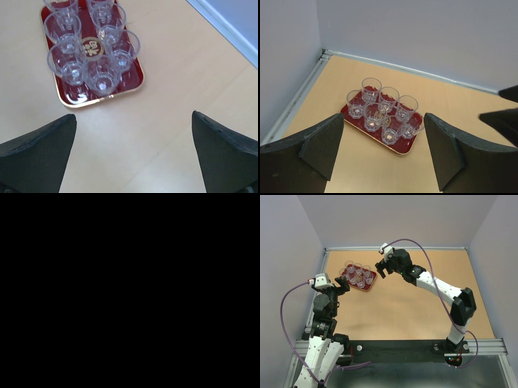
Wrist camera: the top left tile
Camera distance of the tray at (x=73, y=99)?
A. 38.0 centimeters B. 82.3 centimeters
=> A
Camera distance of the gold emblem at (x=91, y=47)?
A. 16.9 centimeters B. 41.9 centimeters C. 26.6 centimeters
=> B
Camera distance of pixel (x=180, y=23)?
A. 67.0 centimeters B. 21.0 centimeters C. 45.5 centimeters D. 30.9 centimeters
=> C
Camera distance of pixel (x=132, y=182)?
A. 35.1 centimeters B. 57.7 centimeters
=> A
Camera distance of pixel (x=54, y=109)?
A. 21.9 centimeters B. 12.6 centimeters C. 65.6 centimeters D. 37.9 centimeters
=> D
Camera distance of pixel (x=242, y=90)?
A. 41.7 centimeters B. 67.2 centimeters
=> A
